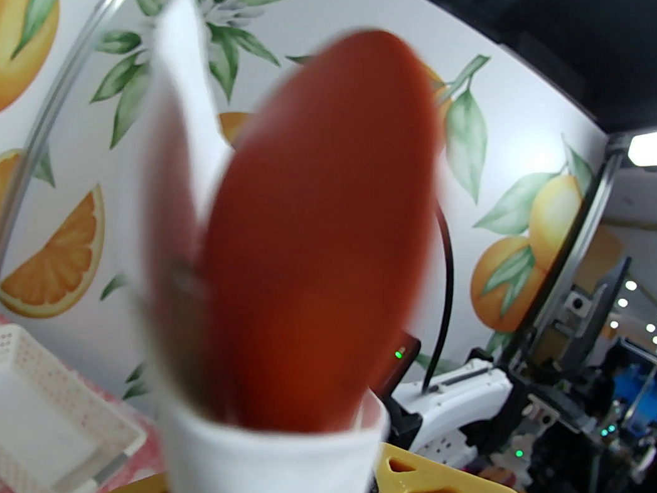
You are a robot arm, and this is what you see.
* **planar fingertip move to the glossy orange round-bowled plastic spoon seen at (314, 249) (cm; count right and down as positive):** (+0.5, -5.9)
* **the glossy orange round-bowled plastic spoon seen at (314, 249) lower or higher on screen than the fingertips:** higher
